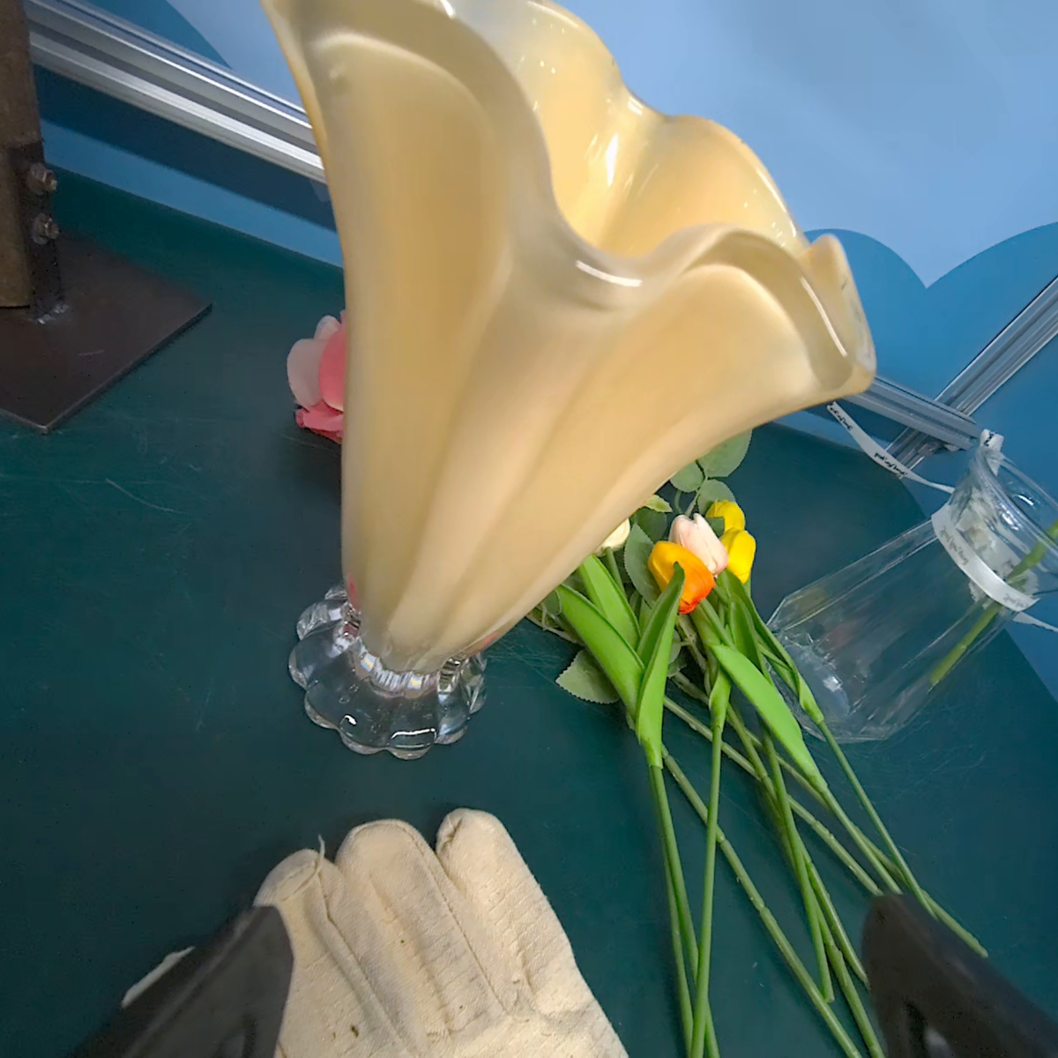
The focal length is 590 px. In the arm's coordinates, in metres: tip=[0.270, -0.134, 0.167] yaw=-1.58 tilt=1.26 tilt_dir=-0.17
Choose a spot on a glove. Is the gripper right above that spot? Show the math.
Glove: pixel (434, 953)
Spot straight below the gripper: (370, 1028)
Offset right in the picture ≈ 0.018 m
Offset up in the picture ≈ 0.021 m
Picture right, in the arm's axes = (cos(yaw), sin(yaw)) = (cos(-1.58), sin(-1.58)) = (-0.009, -1.000)
Picture up, in the arm's axes = (-sin(yaw), cos(yaw)) = (1.000, -0.009)
Move = offset right × picture right + offset up × picture up = 0.018 × (-0.009, -1.000) + 0.021 × (1.000, -0.009) = (0.021, -0.018) m
Goal = tip + move = (0.270, -0.134) + (0.021, -0.018) = (0.291, -0.152) m
Distance to move = √(0.021² + (-0.018)²) = 0.028 m
Lined up (within 0.02 m)? 0.028 ≥ 0.02, so no
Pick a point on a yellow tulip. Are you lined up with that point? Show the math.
Yellow tulip: pixel (740, 541)
Spot straight below the gripper: (370, 1028)
Offset right in the picture ≈ 0.179 m
Offset up in the picture ≈ 0.257 m
Picture right, in the arm's axes = (cos(yaw), sin(yaw)) = (cos(-1.58), sin(-1.58)) = (-0.009, -1.000)
Picture up, in the arm's axes = (-sin(yaw), cos(yaw)) = (1.000, -0.009)
Move = offset right × picture right + offset up × picture up = 0.179 × (-0.009, -1.000) + 0.257 × (1.000, -0.009) = (0.255, -0.181) m
Goal = tip + move = (0.270, -0.134) + (0.255, -0.181) = (0.525, -0.315) m
Distance to move = √(0.255² + (-0.181)²) = 0.313 m
Lined up (within 0.02 m)? 0.313 ≥ 0.02, so no
